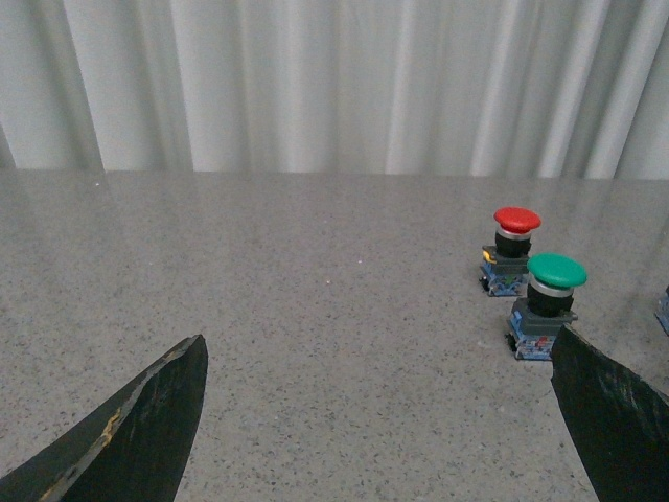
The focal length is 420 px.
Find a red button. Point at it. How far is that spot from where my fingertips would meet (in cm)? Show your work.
Where the fingertips would meet: at (376, 333), depth ~ 10.2 cm
Red button: at (516, 220), depth ~ 35.0 cm
Ahead = object depth - fingertip depth = 35.0 - 10.2 = 24.8 cm
Right of the fingertips ~ 14.4 cm
Down from the fingertips ~ -5.0 cm
Straight-line distance = sqrt(ahead**2 + right**2 + down**2) = sqrt(24.8**2 + 14.4**2 + (-5.0)**2) = 29.1 cm
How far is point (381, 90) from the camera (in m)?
0.624
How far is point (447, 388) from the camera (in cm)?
28.2
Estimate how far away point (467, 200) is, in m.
0.600
